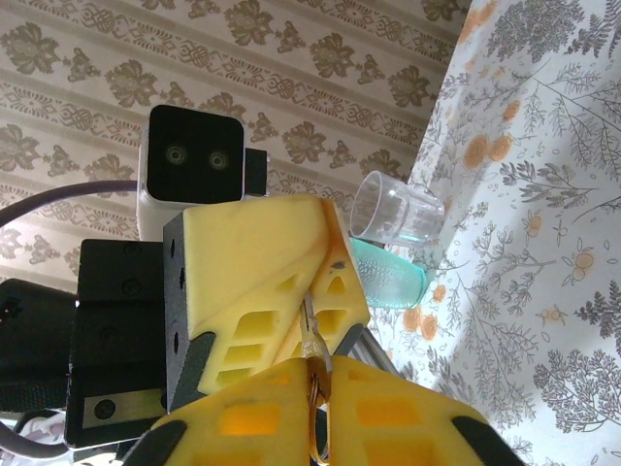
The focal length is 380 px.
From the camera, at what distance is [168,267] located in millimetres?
115

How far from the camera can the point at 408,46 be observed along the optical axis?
1.998 ft

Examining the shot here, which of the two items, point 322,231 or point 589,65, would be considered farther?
point 589,65

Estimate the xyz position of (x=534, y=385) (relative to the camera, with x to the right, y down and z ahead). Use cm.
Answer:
(16.1, 11.2, 27.3)

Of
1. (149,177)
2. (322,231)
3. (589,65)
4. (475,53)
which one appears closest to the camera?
(322,231)

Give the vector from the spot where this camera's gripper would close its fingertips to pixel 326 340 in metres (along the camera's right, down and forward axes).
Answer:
(0.002, -0.006, 0.011)

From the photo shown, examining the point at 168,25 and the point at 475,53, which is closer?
the point at 475,53

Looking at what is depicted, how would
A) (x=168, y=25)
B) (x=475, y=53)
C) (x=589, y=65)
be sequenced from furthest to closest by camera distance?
(x=168, y=25), (x=475, y=53), (x=589, y=65)

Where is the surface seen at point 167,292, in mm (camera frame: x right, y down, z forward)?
(-44, 18, 113)

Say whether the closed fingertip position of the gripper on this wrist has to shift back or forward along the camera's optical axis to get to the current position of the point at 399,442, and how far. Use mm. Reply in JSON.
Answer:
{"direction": "back", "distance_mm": 35}

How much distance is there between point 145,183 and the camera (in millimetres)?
153

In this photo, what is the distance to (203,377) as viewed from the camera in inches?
3.79

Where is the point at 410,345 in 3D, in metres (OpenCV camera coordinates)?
(0.114, 0.131, 0.441)

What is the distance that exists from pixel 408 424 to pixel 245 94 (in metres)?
0.58

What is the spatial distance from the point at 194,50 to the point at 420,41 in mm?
357

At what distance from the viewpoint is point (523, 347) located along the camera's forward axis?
29.2 centimetres

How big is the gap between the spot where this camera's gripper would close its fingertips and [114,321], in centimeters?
7.7

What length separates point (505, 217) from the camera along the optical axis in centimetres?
35.0

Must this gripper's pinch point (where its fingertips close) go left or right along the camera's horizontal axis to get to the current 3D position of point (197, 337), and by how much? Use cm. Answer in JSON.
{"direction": "left", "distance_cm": 2.7}

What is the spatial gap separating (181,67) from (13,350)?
0.50m

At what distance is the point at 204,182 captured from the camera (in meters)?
0.17

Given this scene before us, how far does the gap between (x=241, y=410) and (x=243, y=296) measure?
0.91 inches

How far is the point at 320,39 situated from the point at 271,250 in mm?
585

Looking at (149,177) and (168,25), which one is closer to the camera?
(149,177)

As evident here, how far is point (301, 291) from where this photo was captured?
3.44 inches

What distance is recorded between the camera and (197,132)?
16.5cm

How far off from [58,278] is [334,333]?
641 millimetres
